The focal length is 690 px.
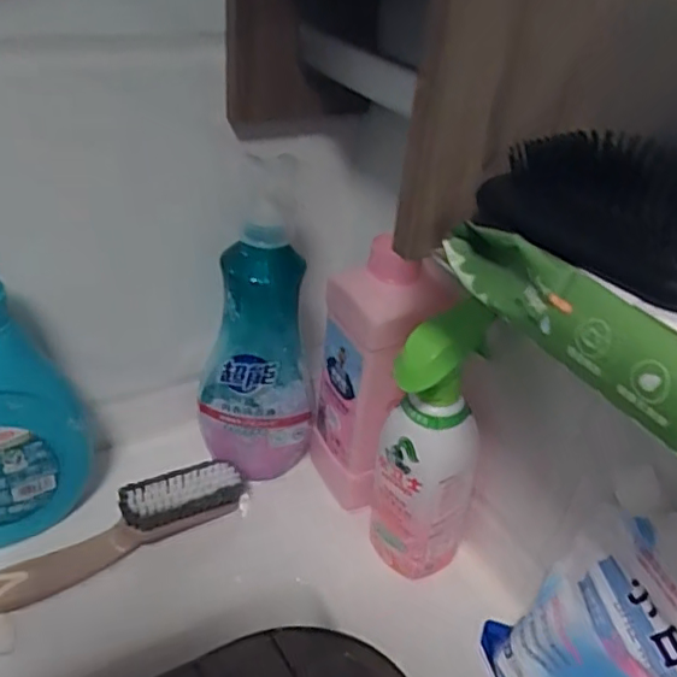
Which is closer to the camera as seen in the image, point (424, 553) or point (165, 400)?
point (424, 553)

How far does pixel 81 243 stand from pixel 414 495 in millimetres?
602

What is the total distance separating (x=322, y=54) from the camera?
1.715 feet

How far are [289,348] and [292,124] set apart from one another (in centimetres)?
18.3

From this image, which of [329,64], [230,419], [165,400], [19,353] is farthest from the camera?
[165,400]

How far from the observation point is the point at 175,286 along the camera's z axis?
93.2cm

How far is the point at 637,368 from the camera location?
0.235 m

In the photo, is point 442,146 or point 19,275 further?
point 19,275

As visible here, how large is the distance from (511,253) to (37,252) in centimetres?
74.0

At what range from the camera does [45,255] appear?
0.890m

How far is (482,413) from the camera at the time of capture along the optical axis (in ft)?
1.778

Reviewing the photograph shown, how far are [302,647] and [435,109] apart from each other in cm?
37.1

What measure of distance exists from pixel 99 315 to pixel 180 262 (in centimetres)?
17.4

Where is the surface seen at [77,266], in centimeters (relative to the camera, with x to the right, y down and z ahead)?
(-34.9, -9.6, 92.3)

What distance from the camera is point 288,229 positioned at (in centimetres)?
53.3

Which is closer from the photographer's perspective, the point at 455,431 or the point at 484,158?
the point at 484,158

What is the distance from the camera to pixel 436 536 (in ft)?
1.738

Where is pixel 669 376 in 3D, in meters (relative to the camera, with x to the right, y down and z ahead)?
(0.107, 0.012, 0.224)

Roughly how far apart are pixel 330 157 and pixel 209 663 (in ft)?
1.317

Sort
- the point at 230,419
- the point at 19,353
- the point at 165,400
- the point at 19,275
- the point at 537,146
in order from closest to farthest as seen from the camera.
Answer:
the point at 537,146 → the point at 19,353 → the point at 230,419 → the point at 165,400 → the point at 19,275

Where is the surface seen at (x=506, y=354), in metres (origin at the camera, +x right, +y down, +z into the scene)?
(0.125, 0.012, 0.512)

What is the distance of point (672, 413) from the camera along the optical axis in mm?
225

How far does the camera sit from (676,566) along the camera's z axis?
1.276ft
